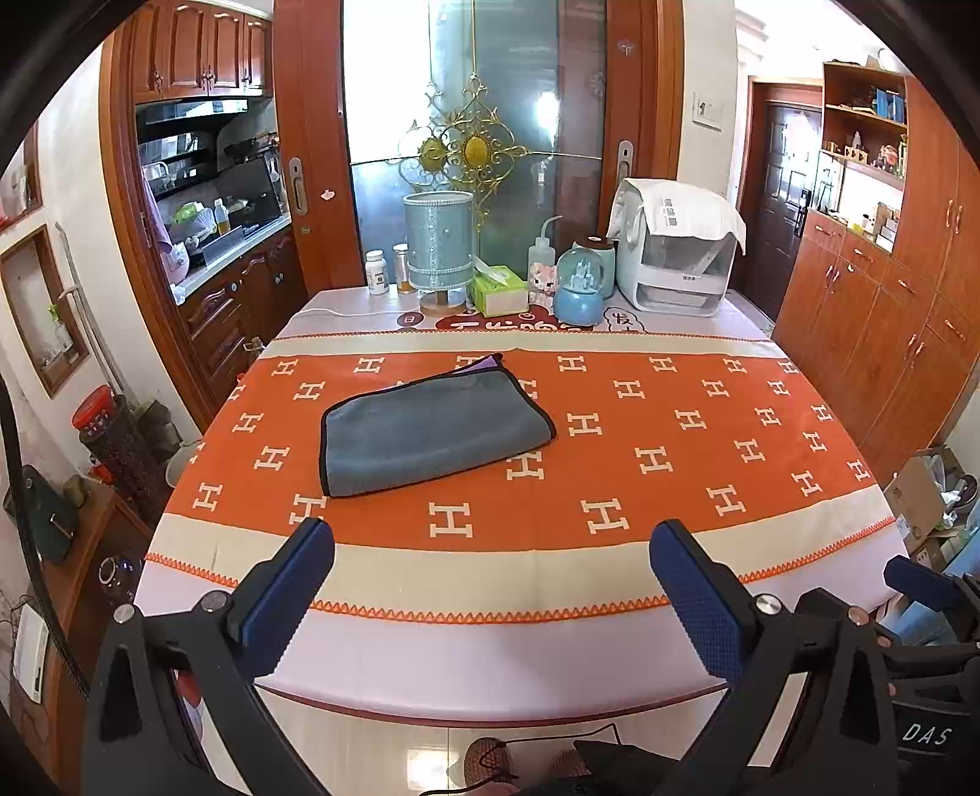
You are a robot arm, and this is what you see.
From one end to the other, the grey towel is roughly 0.295 m.
The distance between the lens and the table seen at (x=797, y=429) is 0.493 m.
